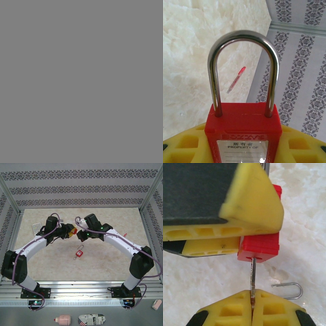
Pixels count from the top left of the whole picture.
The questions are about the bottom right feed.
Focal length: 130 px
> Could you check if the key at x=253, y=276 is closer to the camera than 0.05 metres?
no
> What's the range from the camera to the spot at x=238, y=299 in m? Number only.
0.074
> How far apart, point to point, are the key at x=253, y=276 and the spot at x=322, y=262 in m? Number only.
0.218
